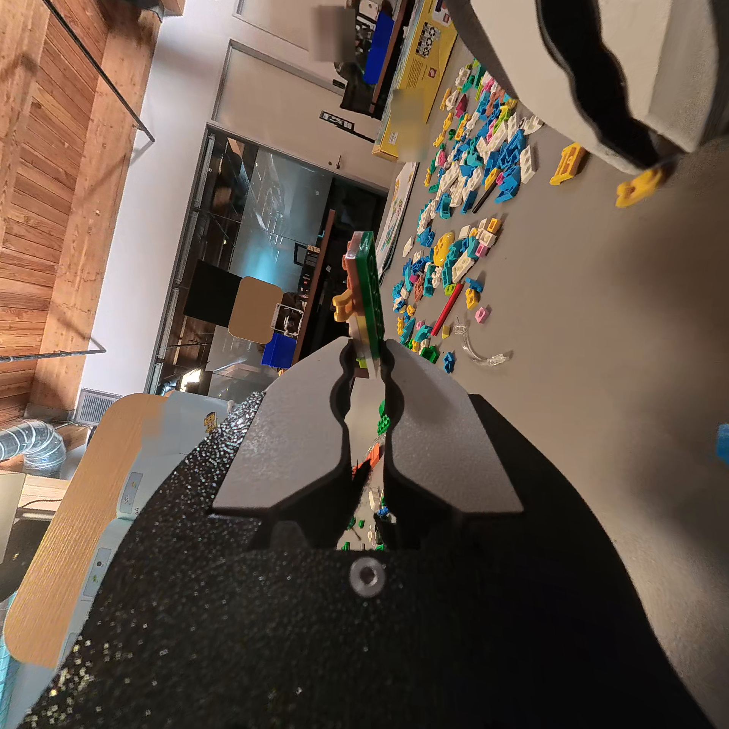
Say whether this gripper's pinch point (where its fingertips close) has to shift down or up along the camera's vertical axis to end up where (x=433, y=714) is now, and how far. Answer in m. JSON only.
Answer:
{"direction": "down", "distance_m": 0.052}

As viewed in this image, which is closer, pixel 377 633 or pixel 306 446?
pixel 377 633

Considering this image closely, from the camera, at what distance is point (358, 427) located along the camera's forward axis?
0.43 meters

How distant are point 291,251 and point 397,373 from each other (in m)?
4.14

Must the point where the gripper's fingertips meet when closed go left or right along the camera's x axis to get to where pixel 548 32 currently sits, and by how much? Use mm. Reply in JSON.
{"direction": "right", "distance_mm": 61}

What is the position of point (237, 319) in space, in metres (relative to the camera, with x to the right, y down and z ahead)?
(-0.691, -0.242, 1.660)

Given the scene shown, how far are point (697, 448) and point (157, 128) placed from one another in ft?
15.88

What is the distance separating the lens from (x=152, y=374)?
143.83 inches

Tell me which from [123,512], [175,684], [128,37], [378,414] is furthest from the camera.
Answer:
[128,37]

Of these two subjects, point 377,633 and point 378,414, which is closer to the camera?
point 377,633

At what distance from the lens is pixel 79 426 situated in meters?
3.41

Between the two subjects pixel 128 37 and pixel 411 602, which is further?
pixel 128 37

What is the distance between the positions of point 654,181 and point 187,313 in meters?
1.72

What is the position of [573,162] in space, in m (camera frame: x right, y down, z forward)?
(0.099, -0.096, 0.146)

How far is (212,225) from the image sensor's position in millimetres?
3669

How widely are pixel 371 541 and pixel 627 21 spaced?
0.33m

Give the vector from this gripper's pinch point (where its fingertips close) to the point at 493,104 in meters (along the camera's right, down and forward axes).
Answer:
(0.102, -0.196, 0.098)

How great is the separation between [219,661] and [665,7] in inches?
6.39

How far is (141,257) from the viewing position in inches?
136.29

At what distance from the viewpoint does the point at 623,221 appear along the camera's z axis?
0.391 feet

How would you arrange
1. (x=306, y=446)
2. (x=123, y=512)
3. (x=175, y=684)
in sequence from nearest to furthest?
(x=175, y=684) → (x=306, y=446) → (x=123, y=512)

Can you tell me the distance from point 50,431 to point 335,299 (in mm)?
3665

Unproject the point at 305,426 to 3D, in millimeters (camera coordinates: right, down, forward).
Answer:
(-16, 17, 83)

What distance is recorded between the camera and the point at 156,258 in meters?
3.50

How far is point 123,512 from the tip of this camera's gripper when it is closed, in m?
0.48

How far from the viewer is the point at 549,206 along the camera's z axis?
0.16m

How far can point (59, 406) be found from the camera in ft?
11.04
